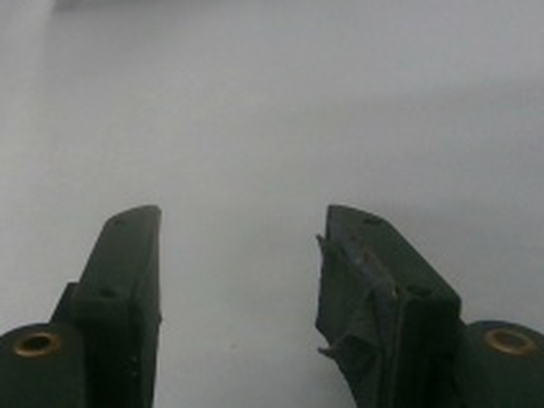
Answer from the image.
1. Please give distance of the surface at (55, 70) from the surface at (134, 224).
Around 6.1in
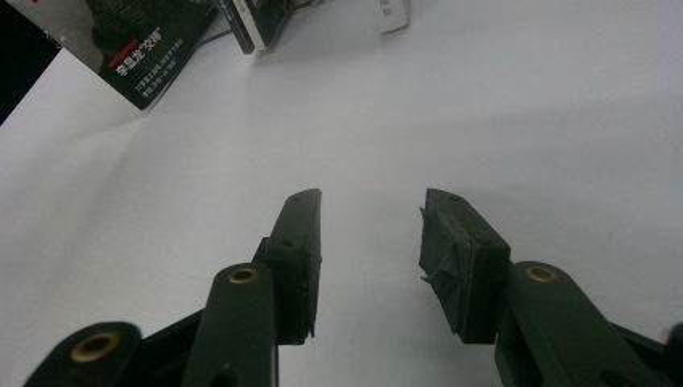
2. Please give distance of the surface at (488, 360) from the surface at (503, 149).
Around 3.0in
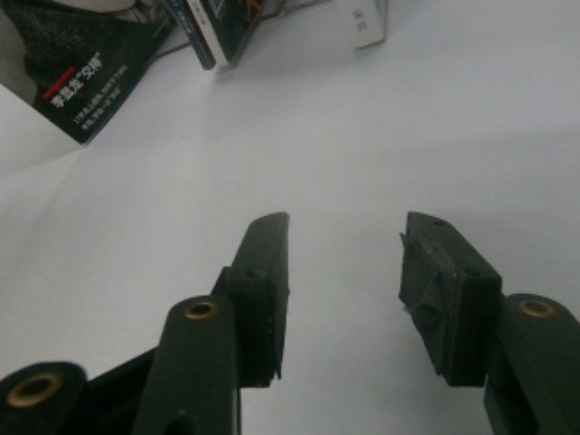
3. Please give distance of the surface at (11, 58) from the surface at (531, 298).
Around 12.4in
